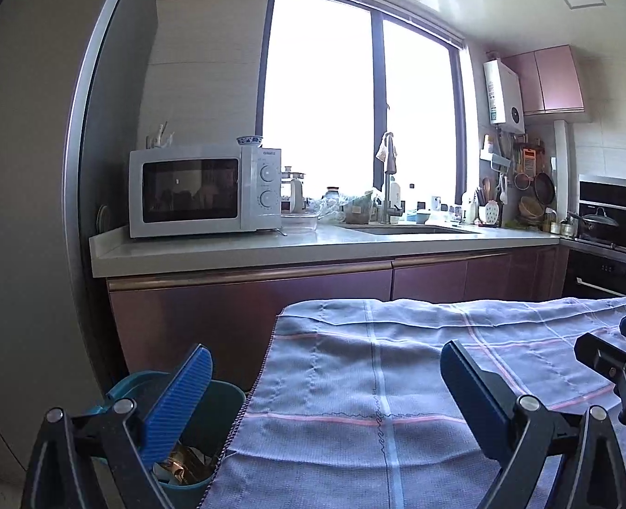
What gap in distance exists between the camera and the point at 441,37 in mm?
1471

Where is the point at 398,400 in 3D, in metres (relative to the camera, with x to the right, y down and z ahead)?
(0.083, 0.144, 0.247)

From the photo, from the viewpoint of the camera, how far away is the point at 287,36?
1.200m

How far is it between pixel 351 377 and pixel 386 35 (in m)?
1.949

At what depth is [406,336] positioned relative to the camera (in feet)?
1.242

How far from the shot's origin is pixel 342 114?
1395 millimetres

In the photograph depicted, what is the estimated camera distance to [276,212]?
2.785 feet

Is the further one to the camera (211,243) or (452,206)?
(452,206)

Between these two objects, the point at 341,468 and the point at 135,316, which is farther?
the point at 135,316

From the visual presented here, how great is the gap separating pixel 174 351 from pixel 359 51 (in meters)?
1.723

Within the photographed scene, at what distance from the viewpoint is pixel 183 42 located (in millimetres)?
909

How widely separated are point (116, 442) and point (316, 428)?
199 millimetres

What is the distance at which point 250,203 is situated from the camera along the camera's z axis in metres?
0.776

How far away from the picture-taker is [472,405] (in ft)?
0.241

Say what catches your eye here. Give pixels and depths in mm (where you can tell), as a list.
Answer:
- teal trash bin [222, 409]: 344 mm
- kitchen counter [322, 248]: 682 mm
- cloth-covered table [368, 381]: 281 mm
- white microwave [205, 191]: 747 mm
- tall grey fridge [21, 195]

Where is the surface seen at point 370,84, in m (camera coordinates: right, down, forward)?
(0.321, -0.988, 1.420)

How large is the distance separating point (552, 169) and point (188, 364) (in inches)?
102.53

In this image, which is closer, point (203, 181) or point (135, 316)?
point (135, 316)
